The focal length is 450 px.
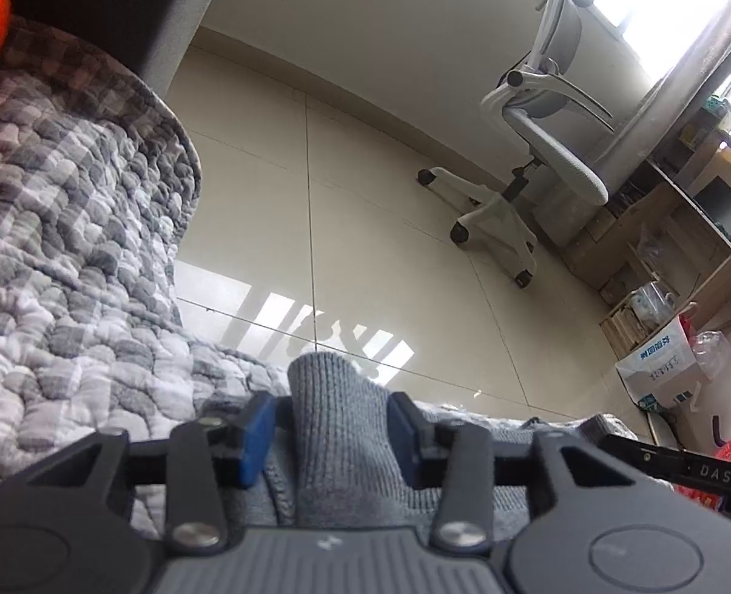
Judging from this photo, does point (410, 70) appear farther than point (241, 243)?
Yes

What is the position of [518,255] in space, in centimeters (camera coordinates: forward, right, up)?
(165.4, 58.4, 15.7)

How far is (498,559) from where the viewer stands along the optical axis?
0.057m

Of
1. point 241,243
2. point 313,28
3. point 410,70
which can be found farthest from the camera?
point 410,70

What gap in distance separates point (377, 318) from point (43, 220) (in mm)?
839

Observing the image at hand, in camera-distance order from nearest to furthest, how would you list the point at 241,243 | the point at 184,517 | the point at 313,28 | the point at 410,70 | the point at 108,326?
the point at 184,517 → the point at 108,326 → the point at 241,243 → the point at 313,28 → the point at 410,70

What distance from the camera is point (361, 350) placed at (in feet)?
2.931

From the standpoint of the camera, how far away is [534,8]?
1.589m

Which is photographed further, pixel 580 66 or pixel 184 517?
pixel 580 66

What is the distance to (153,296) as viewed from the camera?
9.66 inches

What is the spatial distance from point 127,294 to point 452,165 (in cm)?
203.9

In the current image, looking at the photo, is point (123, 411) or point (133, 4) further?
point (133, 4)

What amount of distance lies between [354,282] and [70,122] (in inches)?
32.80

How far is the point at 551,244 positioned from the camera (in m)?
2.243

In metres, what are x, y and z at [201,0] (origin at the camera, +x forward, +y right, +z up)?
(0.324, -0.141, 0.267)

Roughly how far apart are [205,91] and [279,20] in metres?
0.526

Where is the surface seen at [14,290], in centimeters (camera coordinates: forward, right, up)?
(14.9, -14.6, 0.3)

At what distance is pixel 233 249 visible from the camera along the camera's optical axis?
2.907ft

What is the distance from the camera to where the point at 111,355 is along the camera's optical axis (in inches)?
6.39

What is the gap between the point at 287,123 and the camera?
4.767ft

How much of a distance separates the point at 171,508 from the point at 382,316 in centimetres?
94.9

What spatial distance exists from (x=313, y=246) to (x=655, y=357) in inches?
55.30

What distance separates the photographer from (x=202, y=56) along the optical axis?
4.937 ft
